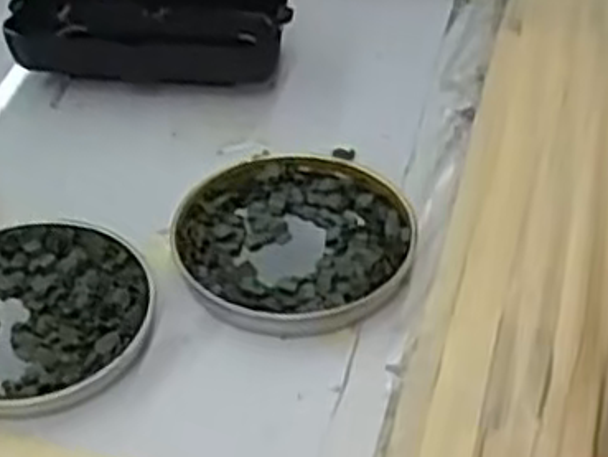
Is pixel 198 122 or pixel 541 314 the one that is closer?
pixel 541 314

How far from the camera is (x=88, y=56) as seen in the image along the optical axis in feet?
1.425

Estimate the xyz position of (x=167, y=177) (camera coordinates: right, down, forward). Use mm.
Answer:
(-53, -20, 429)

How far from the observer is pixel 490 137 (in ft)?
1.345

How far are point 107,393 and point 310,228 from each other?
96 mm

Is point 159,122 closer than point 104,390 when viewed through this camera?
No

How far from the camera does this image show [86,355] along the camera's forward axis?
331 mm

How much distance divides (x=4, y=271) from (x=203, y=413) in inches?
3.61

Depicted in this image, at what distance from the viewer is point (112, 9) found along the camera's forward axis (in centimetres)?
46.5

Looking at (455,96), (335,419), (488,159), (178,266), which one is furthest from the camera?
(455,96)

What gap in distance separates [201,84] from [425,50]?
0.096 meters

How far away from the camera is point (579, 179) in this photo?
385 millimetres

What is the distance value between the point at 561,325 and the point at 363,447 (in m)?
0.074

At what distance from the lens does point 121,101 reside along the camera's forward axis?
17.13 inches

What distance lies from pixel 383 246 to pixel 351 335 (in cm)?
3.3

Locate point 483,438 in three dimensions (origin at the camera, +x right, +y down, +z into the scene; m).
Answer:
(0.050, 0.059, 0.311)

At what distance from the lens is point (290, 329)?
13.47 inches

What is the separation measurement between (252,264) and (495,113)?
116 millimetres

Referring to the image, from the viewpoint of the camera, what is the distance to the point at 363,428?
0.318 meters

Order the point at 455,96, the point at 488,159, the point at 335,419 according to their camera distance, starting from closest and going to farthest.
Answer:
the point at 335,419, the point at 488,159, the point at 455,96

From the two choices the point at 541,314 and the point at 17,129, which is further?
the point at 17,129

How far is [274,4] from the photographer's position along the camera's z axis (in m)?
0.452

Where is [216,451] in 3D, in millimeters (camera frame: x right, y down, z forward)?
(-25, 64, 313)
